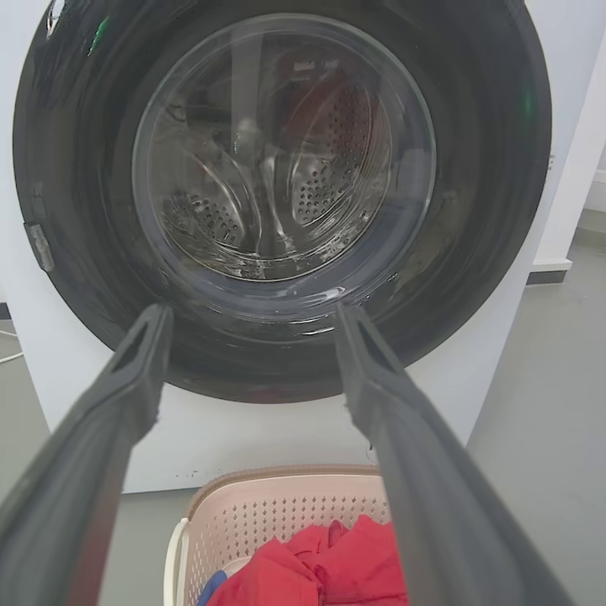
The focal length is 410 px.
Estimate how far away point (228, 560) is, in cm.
53.1
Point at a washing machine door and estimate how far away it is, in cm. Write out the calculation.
Position in the image: (77, 209)
Opposite edges: (19, 202), (537, 202)
Apparent span = 537 - 19 = 518 px
Real span ≈ 48.8 cm
Distance from the camera = focal length × real span / apparent span = 410 × 48.8 / 518 = 38.6 cm
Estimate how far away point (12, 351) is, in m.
0.978
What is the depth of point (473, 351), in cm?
54.2
